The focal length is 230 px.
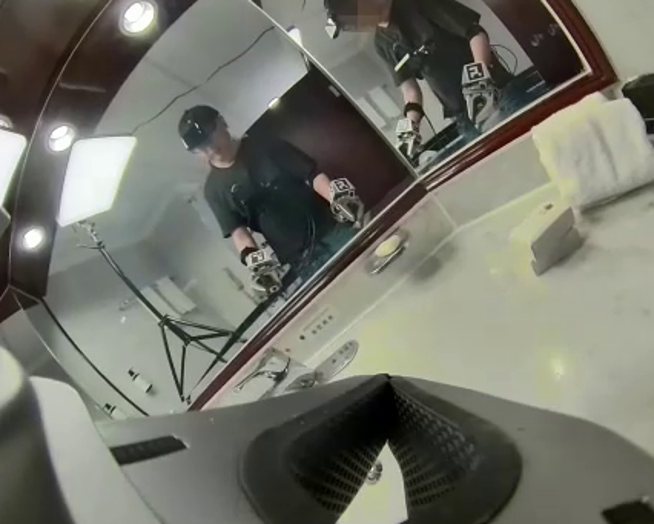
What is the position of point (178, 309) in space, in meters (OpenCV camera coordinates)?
(-1.189, 0.370, 1.781)

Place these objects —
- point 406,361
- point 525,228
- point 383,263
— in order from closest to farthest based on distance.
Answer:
point 525,228 < point 406,361 < point 383,263

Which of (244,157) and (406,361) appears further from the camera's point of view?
(244,157)

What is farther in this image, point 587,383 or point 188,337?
point 188,337

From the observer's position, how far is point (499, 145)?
27.7 centimetres

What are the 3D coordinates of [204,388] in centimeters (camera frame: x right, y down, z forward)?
(-36.4, 35.2, 61.8)

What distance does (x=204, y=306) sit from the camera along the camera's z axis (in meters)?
2.051

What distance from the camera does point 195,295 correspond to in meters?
2.042

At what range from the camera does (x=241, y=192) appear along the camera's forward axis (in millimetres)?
1113

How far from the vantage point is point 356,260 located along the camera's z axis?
0.459 metres

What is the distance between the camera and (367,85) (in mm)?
1421

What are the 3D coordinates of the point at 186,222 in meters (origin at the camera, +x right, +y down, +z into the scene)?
(-1.251, -0.337, 1.994)

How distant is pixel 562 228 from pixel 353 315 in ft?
1.364

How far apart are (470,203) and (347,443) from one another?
434mm

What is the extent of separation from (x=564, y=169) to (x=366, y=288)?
40.0cm

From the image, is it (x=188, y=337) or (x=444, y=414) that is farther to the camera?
(x=188, y=337)

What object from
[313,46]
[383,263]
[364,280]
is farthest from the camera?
[313,46]

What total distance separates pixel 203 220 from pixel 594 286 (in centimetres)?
232.1

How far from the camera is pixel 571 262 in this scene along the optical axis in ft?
0.517

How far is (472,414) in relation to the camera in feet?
0.191

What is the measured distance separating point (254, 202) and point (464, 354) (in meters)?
1.102

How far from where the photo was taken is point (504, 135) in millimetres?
265

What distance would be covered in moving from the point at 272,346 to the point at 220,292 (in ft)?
5.742
